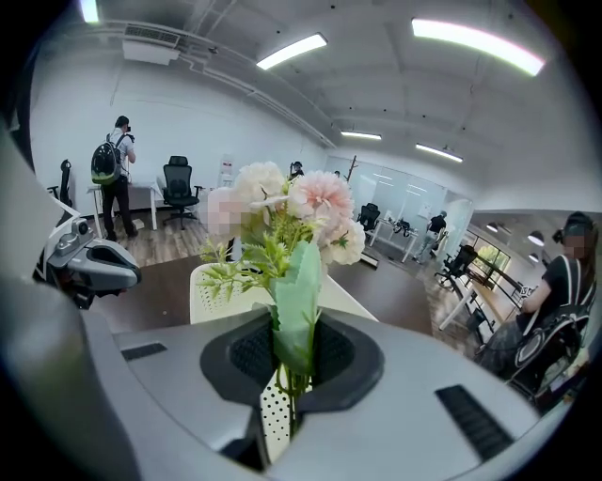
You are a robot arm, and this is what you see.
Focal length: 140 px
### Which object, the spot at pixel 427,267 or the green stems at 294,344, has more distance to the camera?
The spot at pixel 427,267.

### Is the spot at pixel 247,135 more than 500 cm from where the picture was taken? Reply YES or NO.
NO.

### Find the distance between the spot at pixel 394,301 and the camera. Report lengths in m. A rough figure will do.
0.48 m.

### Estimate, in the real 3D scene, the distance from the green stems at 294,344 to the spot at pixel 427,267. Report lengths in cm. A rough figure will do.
492 cm.

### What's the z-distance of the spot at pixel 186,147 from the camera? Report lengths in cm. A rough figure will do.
218 cm.

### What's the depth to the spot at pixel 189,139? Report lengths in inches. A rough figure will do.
84 in.

